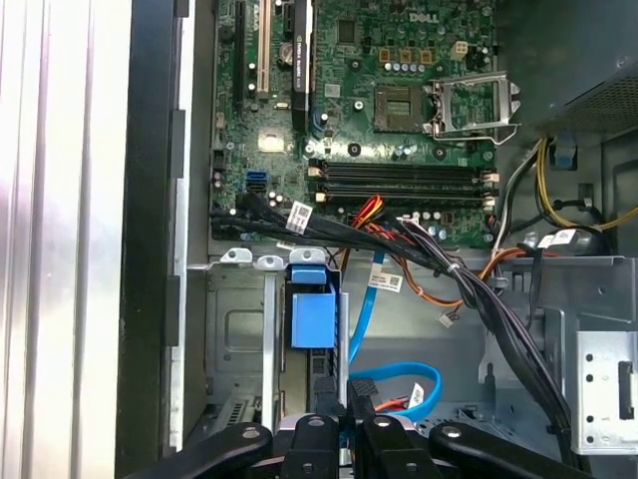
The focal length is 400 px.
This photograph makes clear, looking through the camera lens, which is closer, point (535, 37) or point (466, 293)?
point (466, 293)

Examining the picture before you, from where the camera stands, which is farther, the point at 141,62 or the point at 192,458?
the point at 141,62

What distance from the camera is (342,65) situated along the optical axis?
34.3cm

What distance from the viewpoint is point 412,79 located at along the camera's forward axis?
34.3 cm

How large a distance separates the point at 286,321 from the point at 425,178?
0.647ft

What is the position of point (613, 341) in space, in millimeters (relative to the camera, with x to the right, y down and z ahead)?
(148, 49, 195)

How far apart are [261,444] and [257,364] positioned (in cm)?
24.8

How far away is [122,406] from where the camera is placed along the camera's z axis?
0.553 ft

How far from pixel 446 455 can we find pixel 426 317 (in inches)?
10.00

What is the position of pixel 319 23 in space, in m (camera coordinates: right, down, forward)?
(0.003, -0.193, 0.344)

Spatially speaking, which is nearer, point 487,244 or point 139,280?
point 139,280

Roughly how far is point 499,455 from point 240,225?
0.735ft

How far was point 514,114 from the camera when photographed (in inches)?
12.65

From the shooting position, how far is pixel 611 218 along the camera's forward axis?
35.3cm

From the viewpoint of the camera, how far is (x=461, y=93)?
1.131 feet

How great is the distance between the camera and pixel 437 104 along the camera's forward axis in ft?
1.109

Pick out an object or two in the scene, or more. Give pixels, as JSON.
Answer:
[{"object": "blue cable", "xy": [401, 368]}]

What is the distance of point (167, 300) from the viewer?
6.89 inches
